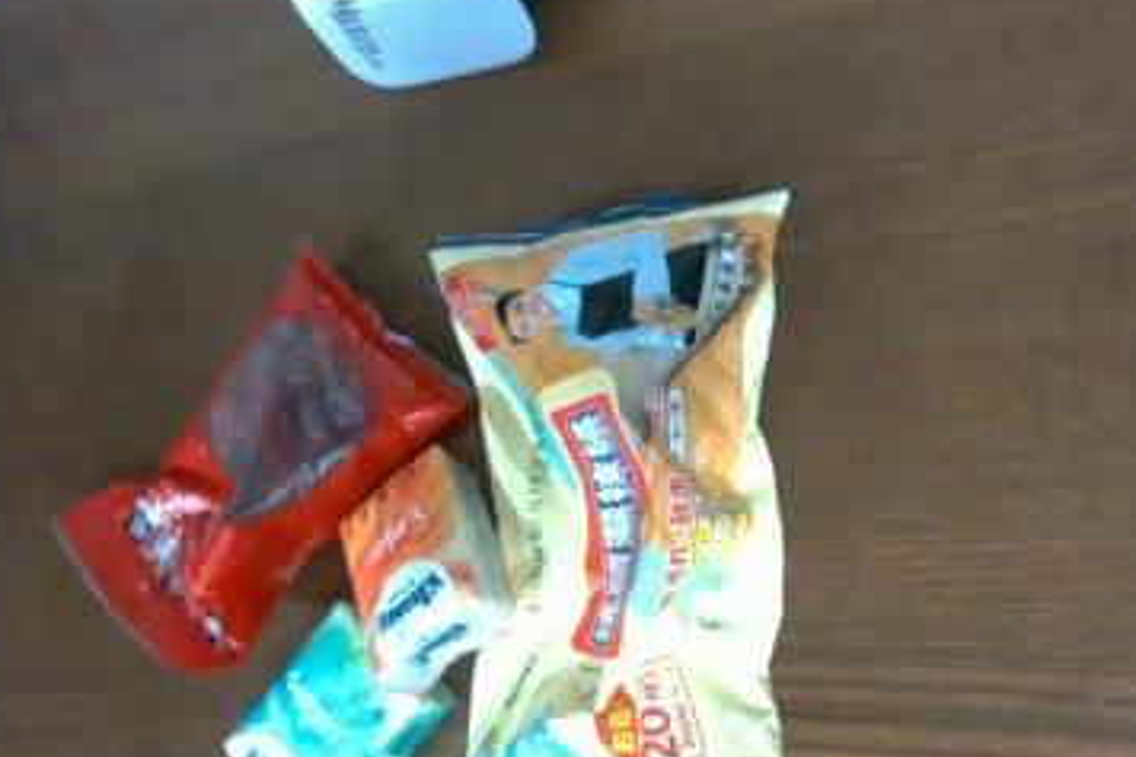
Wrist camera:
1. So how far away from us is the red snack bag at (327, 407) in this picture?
38.8 cm
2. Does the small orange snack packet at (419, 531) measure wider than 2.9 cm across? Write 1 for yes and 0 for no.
1
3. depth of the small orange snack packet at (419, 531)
35.0 cm
